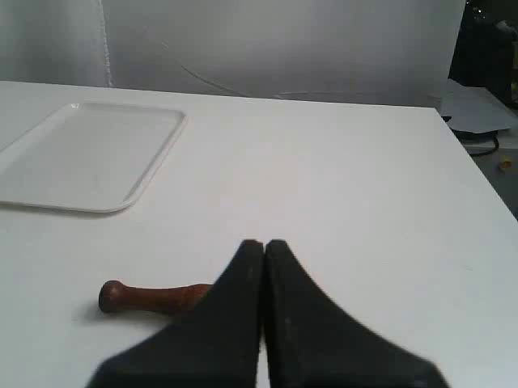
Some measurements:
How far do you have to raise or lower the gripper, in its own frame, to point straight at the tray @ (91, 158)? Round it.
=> Move the gripper 8 cm down.
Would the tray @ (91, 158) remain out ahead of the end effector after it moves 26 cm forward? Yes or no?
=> Yes.
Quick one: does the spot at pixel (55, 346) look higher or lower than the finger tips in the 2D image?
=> In the 2D image, the spot at pixel (55, 346) appears lower than the finger tips.
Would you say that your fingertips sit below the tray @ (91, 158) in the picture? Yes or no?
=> Yes.
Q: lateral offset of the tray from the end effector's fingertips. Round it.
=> Something like 21 cm left.
